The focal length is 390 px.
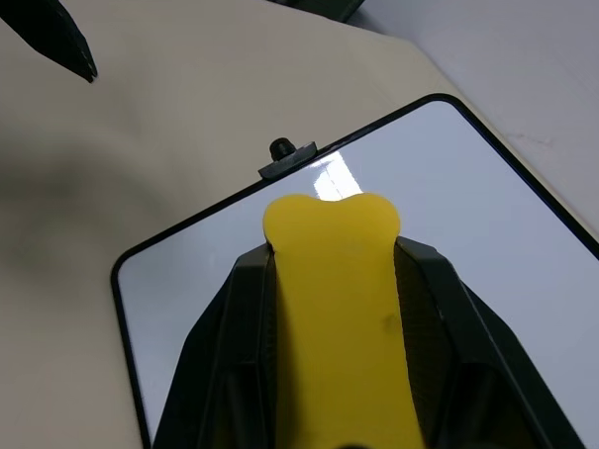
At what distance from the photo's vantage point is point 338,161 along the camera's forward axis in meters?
0.14

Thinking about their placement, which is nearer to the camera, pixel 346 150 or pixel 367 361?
pixel 367 361

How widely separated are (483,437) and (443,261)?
33 mm

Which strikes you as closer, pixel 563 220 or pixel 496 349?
pixel 496 349

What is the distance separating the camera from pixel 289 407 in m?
0.09

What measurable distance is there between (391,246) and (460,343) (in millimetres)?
38

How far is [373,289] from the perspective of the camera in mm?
93

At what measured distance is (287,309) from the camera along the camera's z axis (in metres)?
0.09

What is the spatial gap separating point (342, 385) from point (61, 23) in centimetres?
15.6

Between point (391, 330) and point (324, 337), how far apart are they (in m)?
0.01

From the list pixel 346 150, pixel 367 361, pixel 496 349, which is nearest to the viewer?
pixel 496 349

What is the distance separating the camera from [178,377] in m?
0.06

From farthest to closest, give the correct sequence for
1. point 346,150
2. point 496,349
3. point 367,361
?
point 346,150 > point 367,361 > point 496,349

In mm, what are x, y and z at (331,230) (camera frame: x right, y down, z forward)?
(8, 2, 100)

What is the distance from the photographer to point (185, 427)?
0.181 ft

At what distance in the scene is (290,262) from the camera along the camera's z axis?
3.82 inches

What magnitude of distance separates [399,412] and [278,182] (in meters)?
0.08

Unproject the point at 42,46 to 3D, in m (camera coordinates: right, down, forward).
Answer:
(-0.101, -0.069, 0.148)

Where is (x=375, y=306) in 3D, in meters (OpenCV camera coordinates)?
(0.018, 0.019, 0.092)

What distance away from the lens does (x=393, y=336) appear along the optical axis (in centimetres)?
8.9

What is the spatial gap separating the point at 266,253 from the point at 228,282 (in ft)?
0.05

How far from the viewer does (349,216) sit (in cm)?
10.3
